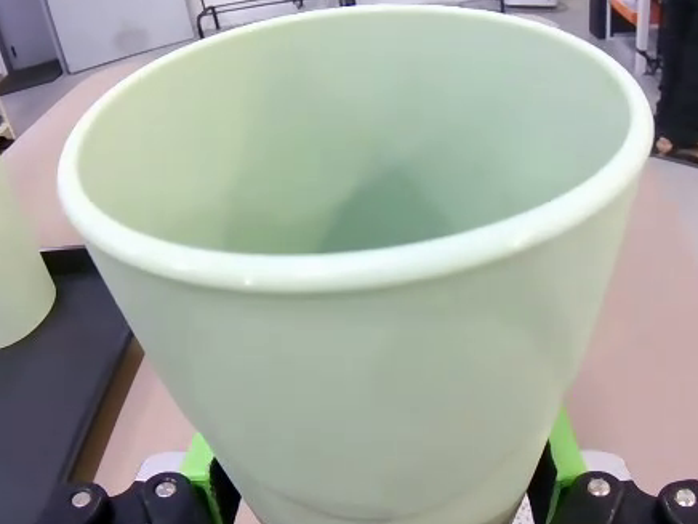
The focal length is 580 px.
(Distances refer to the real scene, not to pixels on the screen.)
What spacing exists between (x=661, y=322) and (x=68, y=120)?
1.918 feet

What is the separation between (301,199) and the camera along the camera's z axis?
0.122 m

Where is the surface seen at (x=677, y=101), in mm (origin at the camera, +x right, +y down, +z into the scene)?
(1124, -547, 1718)

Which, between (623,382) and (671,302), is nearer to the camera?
(623,382)

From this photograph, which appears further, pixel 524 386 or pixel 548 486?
pixel 548 486

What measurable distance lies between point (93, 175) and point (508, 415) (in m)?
0.067

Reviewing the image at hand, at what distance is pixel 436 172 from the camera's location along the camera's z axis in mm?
117

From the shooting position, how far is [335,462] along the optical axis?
0.245 feet

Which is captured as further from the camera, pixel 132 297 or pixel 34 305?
pixel 34 305

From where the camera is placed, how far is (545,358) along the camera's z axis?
0.070 meters

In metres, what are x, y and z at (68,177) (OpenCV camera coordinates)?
(-0.037, -0.011, 0.070)

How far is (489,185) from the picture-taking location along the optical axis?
0.360ft

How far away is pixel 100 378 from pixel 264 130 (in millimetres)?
205

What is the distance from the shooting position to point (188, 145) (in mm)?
102

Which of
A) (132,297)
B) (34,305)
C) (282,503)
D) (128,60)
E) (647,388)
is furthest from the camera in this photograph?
(128,60)

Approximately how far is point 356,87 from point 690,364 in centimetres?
19.6

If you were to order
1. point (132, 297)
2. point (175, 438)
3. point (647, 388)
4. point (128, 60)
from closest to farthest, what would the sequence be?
point (132, 297), point (647, 388), point (175, 438), point (128, 60)

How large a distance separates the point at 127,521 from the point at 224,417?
4.2 centimetres

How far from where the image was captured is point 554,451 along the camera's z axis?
0.366 feet

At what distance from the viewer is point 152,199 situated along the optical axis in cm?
9.6

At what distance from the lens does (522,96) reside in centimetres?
9.6

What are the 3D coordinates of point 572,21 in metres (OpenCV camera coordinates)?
(1.290, -1.396, 3.008)

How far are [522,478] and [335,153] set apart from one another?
0.074 metres
